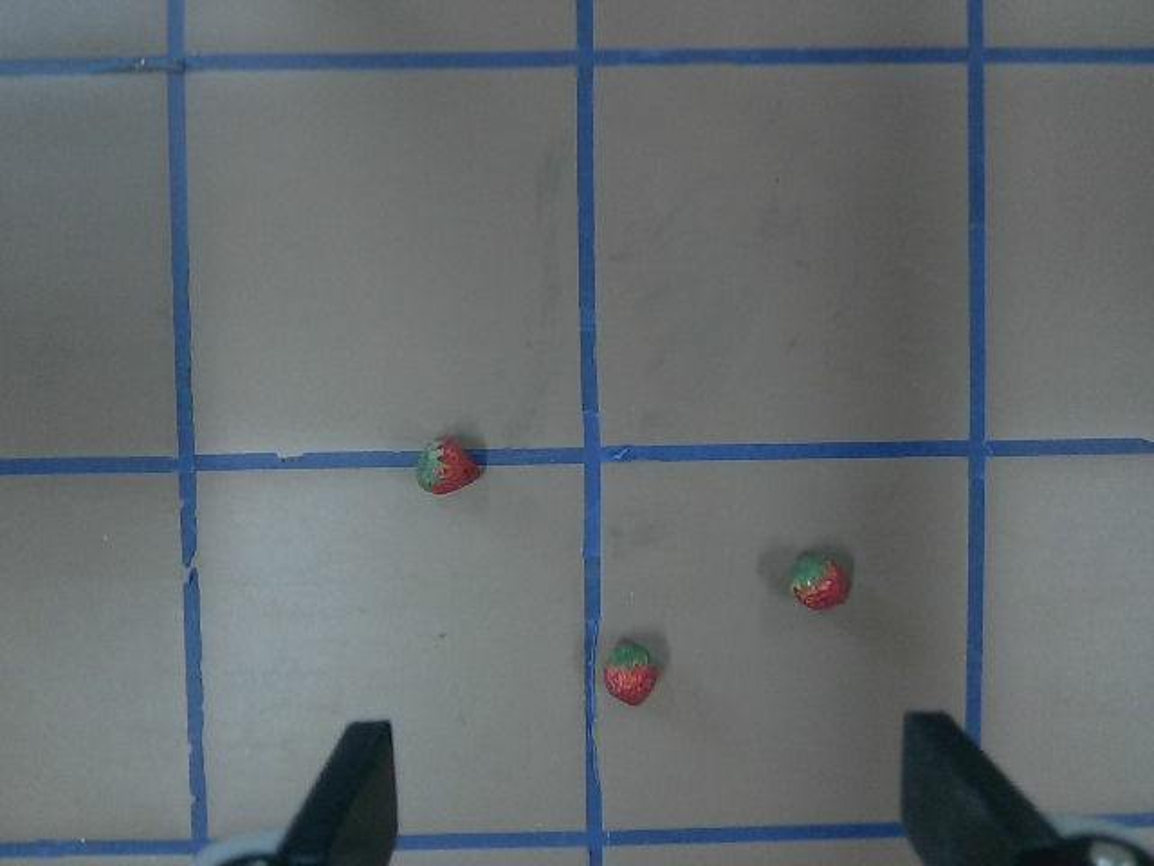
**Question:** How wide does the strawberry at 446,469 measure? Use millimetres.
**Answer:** Approx. 31 millimetres

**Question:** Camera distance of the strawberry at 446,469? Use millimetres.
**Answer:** Approx. 482 millimetres

